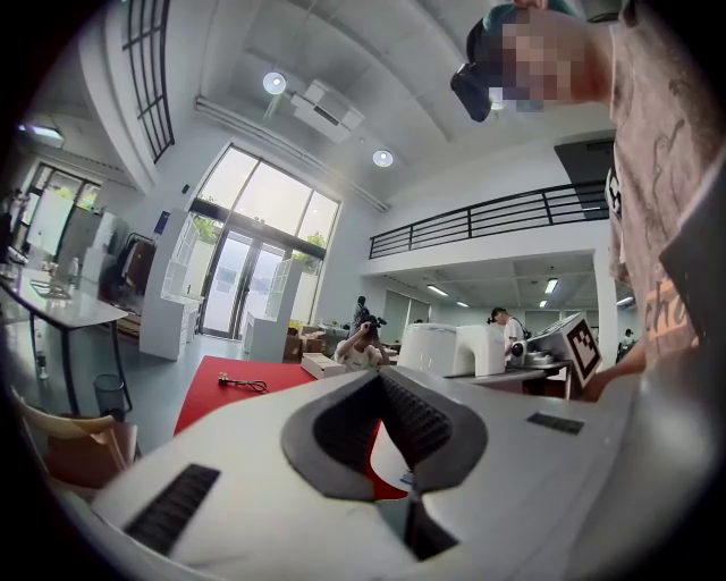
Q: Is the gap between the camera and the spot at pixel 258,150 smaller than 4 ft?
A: no
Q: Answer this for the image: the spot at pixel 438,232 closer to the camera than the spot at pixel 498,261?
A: no
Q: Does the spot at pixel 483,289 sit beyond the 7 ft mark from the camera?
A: yes
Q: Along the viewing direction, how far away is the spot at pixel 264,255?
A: around 10.4 ft
